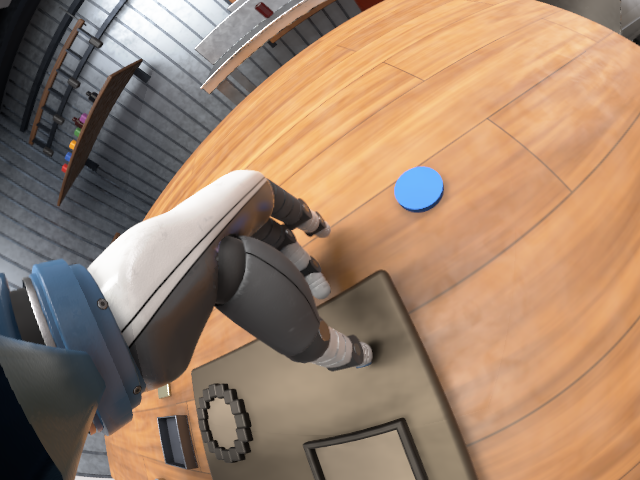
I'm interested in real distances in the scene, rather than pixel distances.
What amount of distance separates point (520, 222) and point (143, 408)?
84.3 centimetres

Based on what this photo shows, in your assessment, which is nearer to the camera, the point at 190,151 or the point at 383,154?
the point at 383,154

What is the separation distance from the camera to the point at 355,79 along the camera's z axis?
42.5 centimetres

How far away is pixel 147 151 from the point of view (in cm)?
233.0

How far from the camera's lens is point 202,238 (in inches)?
3.53

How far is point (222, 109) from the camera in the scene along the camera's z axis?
2326 millimetres

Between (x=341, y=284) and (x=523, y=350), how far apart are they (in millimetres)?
197

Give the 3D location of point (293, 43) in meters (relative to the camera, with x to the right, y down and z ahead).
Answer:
(-0.272, -2.018, 1.982)

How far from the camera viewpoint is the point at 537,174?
179 millimetres

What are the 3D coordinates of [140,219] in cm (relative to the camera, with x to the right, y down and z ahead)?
(-231.0, -26.4, 260.9)

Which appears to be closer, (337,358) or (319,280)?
(337,358)

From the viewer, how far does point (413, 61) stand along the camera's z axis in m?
0.353

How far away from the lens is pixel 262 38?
2.947 feet

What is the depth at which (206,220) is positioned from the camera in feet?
0.315

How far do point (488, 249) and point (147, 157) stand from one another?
3294 mm

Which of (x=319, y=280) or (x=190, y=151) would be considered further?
(x=190, y=151)

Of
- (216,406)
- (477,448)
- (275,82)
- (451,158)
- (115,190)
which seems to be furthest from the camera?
(115,190)

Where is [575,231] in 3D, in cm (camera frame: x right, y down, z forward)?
(23.4, -0.8, 14.1)

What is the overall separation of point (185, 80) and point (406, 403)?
9.482 feet

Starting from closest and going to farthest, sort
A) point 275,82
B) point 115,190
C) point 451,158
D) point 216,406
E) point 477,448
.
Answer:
point 477,448, point 451,158, point 216,406, point 275,82, point 115,190

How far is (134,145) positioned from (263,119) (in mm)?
2716

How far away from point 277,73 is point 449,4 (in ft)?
1.973

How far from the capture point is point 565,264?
140 mm
